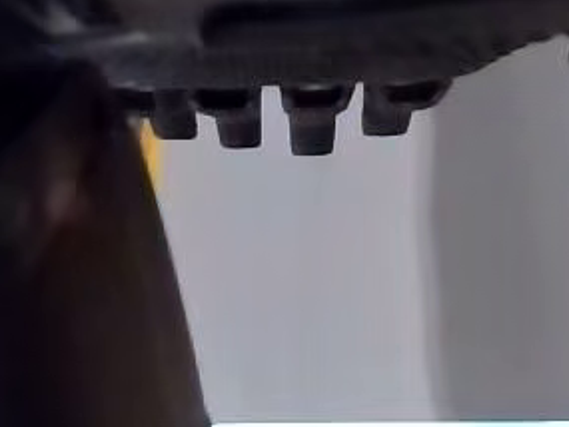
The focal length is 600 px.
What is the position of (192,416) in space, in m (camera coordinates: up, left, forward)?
(-0.026, 0.012, 0.077)

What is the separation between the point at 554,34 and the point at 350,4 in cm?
2.7

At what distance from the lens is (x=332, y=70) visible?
0.243 ft

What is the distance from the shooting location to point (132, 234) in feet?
0.22

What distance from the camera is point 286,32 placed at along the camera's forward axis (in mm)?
61

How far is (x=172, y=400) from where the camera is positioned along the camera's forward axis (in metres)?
0.07

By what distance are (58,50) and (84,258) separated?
0.02m

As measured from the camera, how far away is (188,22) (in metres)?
0.06

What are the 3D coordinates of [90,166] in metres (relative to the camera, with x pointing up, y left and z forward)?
(0.005, 0.020, 0.061)

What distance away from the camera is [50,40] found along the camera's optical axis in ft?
0.19

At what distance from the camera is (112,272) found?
0.208 feet

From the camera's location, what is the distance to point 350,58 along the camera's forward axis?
0.228 ft

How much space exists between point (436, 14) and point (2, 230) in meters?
0.05

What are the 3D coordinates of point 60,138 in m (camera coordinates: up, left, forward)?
(0.007, 0.022, 0.057)

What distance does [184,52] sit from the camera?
64mm

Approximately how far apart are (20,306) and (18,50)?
1.01 inches
